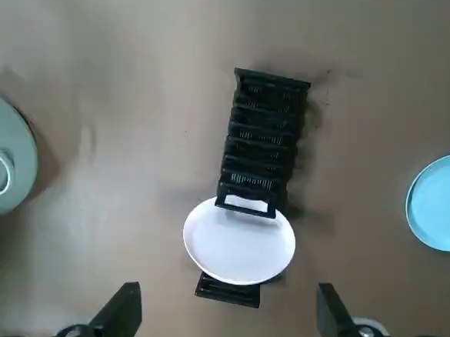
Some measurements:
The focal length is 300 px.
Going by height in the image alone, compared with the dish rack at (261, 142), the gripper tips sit lower.
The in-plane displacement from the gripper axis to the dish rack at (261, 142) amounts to 33 millimetres to the right and 79 millimetres up.
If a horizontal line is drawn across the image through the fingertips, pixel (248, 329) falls below it.
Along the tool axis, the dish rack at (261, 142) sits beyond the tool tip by 370 millimetres.
